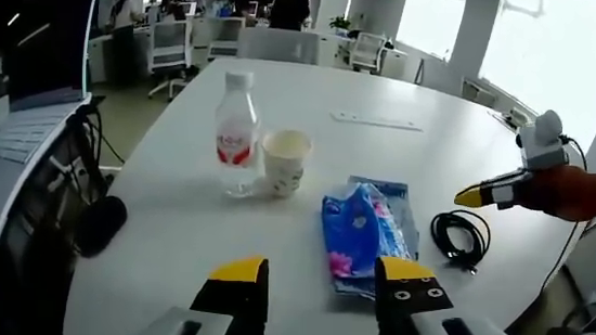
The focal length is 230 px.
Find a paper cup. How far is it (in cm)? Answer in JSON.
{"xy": [287, 147], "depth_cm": 31.8}
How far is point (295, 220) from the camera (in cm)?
29.7
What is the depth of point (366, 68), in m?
3.26
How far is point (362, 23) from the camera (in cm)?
544.5
